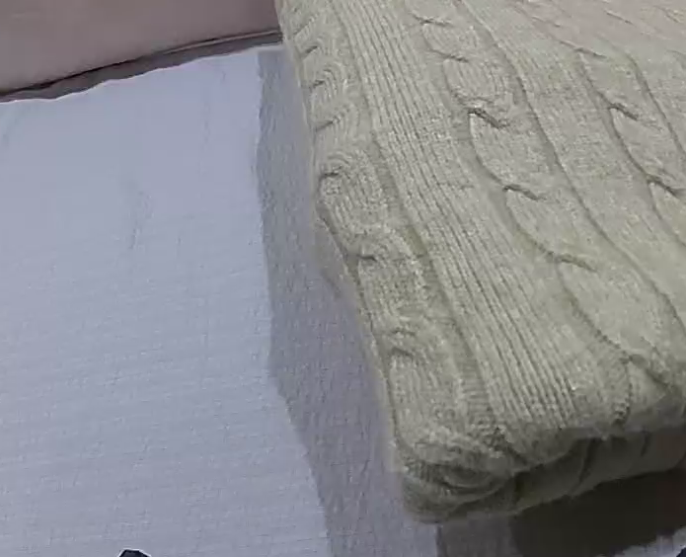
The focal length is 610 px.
* **point (455, 350) z-depth:** 8.5 cm
* **depth reading for point (593, 144):** 11.4 cm
* **depth of point (496, 350):** 8.3 cm
* **estimated depth of point (341, 514):** 11.6 cm
* **point (626, 491)/point (409, 307) farther from lens:** Point (626, 491)
* **point (330, 470) depth (from camera):** 12.3 cm
